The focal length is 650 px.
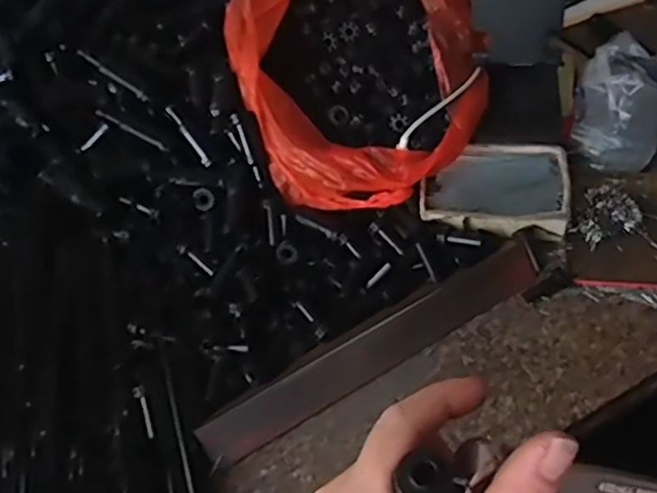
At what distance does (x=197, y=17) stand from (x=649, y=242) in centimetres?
49.9

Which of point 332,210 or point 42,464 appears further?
point 332,210

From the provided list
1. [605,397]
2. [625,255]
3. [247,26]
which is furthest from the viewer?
[247,26]

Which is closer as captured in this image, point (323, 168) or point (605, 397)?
point (605, 397)

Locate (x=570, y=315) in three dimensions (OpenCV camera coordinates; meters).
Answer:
(0.197, 0.057, 0.503)

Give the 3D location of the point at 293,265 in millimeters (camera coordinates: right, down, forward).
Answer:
(-26, 16, 543)

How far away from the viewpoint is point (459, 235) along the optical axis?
0.537 meters

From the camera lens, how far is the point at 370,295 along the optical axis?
52.6 cm

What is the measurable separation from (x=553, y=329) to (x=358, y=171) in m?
0.205

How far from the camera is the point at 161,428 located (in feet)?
1.599

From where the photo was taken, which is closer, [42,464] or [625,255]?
[42,464]

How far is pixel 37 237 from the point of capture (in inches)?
22.62

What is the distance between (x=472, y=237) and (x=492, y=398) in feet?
0.443

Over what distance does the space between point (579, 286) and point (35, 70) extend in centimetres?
53.3

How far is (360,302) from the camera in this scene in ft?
1.711

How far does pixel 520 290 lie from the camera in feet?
1.725

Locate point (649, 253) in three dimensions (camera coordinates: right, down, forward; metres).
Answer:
(0.274, 0.006, 0.516)

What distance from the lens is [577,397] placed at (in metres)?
0.462

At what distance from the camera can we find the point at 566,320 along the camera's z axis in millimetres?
501

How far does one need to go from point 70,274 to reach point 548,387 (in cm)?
38.4

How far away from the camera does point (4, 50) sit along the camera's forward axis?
2.141ft

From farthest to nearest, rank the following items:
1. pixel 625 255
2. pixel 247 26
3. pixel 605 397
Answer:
pixel 247 26, pixel 625 255, pixel 605 397

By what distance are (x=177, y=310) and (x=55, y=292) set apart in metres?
0.096
